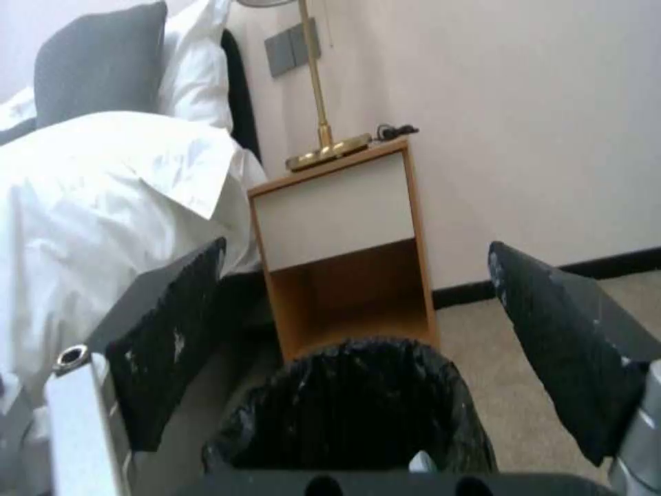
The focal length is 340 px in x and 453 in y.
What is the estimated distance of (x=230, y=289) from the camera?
31.92 inches

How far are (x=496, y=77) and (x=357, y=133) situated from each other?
15.95 inches

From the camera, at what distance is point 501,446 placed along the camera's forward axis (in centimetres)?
60.0

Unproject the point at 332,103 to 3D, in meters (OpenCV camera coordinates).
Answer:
(-0.004, -0.343, 1.046)

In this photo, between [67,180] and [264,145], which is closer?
[67,180]

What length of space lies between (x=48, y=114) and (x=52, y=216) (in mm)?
584

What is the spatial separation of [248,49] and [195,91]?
9.26 inches

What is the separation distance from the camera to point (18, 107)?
1.076 m

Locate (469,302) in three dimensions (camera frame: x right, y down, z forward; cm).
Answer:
(43.0, 12.4, 105.3)

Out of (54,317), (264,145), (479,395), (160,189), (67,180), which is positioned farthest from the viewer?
(264,145)

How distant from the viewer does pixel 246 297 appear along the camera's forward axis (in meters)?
0.879

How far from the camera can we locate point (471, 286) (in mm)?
1046

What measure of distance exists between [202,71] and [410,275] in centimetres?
76.3

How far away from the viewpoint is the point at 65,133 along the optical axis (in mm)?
597

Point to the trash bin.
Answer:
(359,406)

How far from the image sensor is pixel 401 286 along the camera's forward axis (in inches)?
41.80

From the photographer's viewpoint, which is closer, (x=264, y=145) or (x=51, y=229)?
(x=51, y=229)

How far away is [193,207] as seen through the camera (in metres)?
0.551
